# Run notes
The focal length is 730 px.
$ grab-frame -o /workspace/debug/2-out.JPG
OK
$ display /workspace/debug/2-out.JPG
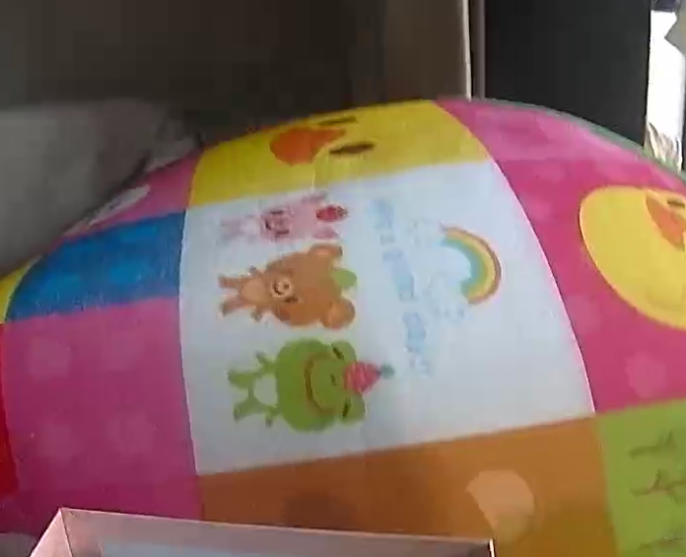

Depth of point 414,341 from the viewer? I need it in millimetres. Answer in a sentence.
It's roughly 366 millimetres from the lens.

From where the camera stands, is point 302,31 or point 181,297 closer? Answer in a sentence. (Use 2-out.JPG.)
Point 181,297 sits closer.

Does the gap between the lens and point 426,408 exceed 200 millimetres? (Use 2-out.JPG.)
Yes

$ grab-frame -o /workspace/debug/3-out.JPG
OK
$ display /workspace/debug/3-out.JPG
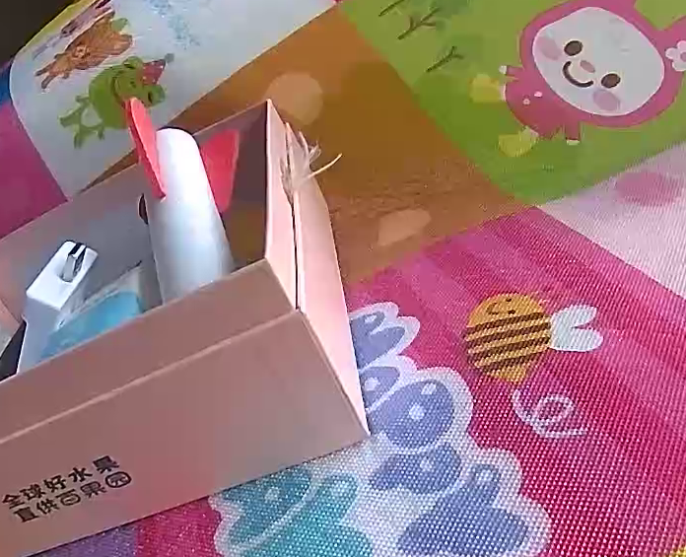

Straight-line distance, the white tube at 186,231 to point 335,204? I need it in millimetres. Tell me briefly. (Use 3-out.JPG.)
Best guess: 136 millimetres.

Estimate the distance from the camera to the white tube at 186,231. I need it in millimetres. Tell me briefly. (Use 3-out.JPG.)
Around 270 millimetres.

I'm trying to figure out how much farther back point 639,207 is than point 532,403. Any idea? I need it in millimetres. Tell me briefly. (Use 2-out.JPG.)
About 90 millimetres.

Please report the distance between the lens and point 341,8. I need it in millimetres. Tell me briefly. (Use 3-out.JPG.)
420 millimetres, roughly.

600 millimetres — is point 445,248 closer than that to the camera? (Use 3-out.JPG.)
Yes

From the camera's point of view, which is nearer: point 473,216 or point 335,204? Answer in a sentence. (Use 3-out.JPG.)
Point 473,216 is the nearer one.

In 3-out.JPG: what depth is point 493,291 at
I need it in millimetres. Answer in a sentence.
It's about 274 millimetres away.

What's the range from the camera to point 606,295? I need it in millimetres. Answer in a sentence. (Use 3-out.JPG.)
That's 248 millimetres.

